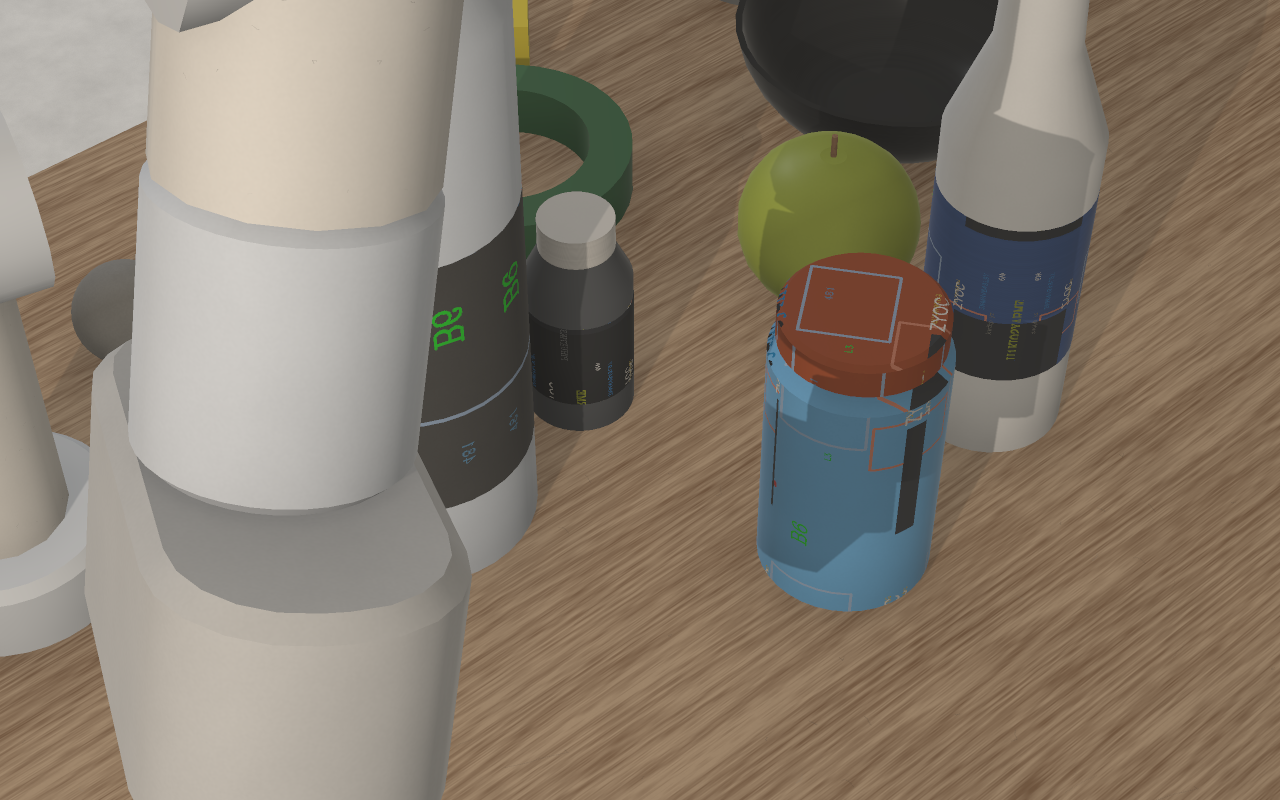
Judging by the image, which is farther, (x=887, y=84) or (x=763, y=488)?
(x=887, y=84)

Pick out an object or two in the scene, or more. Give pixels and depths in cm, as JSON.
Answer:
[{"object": "bowl", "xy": [864, 64], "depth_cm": 105.8}, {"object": "jar", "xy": [854, 430], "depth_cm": 75.7}]

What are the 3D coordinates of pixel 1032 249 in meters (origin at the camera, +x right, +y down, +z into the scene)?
(0.141, -0.054, 0.813)

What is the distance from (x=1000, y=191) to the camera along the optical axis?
0.796 metres

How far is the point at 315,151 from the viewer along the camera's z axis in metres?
0.367

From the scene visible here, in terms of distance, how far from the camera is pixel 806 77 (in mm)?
1046

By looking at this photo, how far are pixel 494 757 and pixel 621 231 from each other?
28.2cm

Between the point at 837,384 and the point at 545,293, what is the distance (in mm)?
150

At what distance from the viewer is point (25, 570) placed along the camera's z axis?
801 millimetres

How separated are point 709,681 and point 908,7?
0.396 metres

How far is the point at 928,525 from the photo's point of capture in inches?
32.08

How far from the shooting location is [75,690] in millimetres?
807

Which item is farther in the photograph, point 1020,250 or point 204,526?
point 1020,250

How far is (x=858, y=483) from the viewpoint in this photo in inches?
30.51

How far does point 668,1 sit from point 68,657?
0.461 m

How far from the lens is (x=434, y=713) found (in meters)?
0.396

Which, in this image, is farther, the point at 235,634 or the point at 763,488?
the point at 763,488

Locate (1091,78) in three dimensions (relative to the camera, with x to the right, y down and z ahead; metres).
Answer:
(0.158, -0.112, 0.788)
